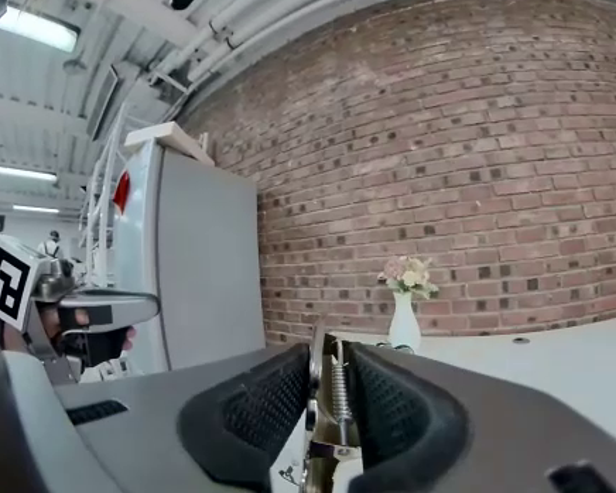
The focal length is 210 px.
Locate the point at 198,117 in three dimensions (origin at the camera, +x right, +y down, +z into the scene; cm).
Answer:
(-107.3, -121.6, 175.7)

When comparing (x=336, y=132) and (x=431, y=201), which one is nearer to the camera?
(x=431, y=201)

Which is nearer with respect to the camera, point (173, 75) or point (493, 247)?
point (493, 247)

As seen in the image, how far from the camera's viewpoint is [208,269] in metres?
0.85

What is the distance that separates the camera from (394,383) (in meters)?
0.07

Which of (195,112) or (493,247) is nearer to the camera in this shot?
(493,247)

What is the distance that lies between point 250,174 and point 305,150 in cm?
41.0

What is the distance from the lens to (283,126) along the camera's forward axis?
1.16 meters

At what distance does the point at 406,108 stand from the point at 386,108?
0.09m

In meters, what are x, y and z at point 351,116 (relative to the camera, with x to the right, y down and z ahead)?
(0.206, -0.643, 0.937)

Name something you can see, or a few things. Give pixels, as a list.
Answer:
- table (578, 370)

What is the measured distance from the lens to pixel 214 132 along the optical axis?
1569 millimetres

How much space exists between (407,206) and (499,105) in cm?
61.3

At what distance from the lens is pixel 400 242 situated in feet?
2.65

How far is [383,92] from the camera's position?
84.9 cm

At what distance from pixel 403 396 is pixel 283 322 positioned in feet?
3.66

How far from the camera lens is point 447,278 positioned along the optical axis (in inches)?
27.97

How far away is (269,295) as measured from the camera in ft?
3.83
